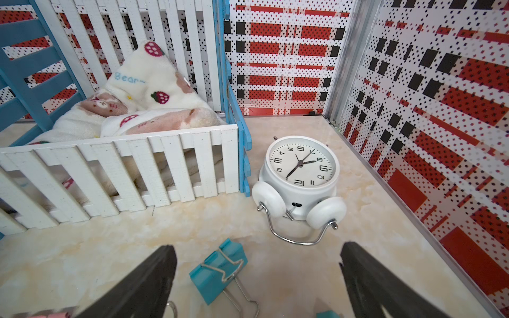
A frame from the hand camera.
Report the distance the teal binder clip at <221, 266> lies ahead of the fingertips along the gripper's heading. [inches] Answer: 1.8 inches or so.
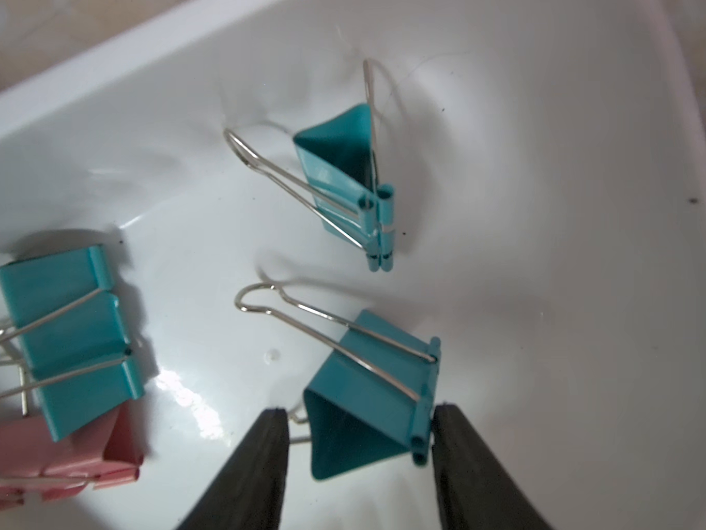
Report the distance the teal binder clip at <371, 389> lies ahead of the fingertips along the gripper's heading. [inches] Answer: 0.3 inches or so.
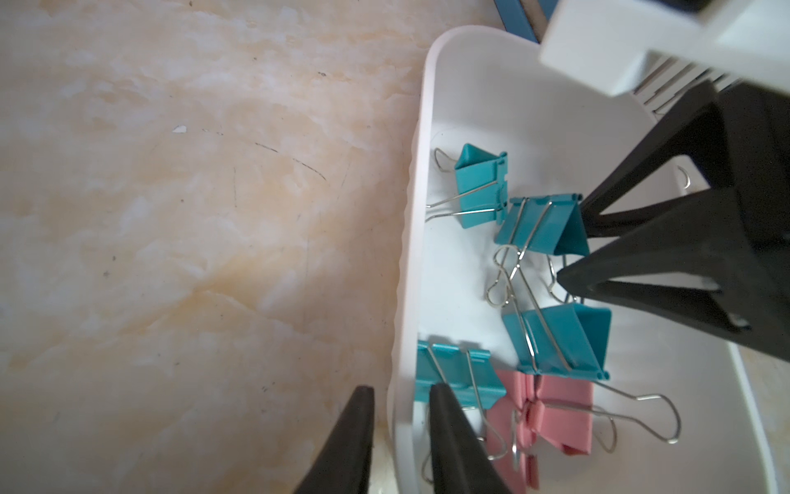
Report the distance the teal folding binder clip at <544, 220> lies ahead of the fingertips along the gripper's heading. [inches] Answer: 3.3 inches or so.
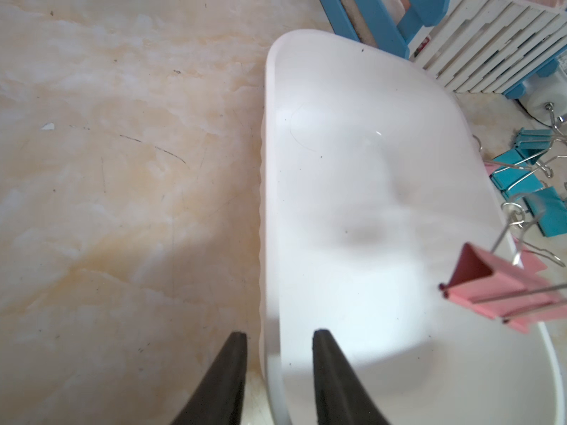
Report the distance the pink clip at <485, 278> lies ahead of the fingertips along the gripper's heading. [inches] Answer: 0.7 inches or so.
